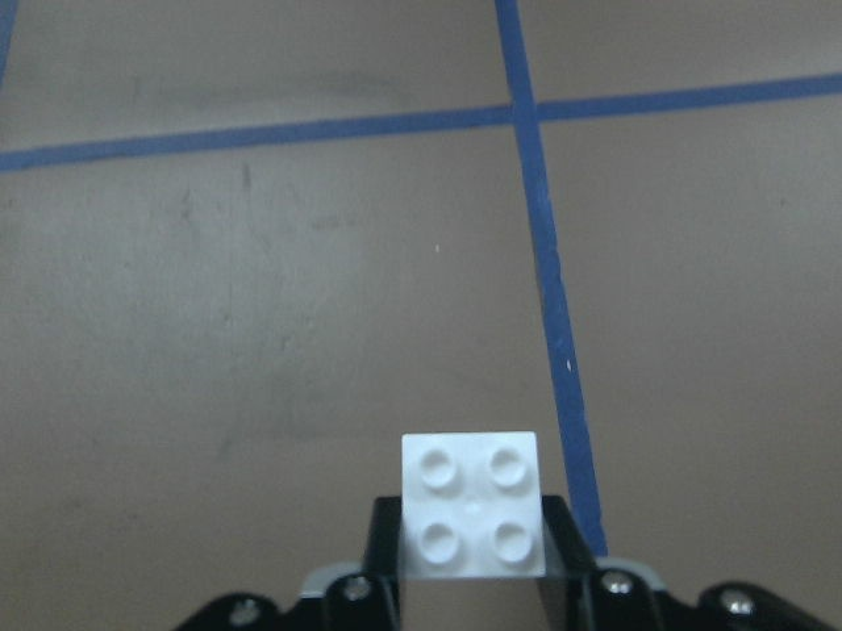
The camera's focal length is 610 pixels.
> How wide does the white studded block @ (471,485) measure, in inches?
Maybe 1.2 inches.
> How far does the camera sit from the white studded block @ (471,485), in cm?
Depth: 14.0 centimetres.
